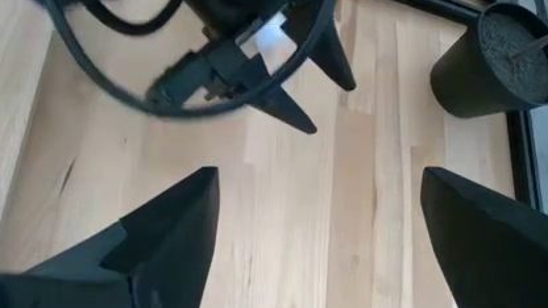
If this image were split down the middle into two tiles, which tile would lack the plant pot @ (478,88), right or left?
left
Does a leftward nudge carry the plant pot @ (478,88) away from the centre or toward the centre of the image?
toward the centre
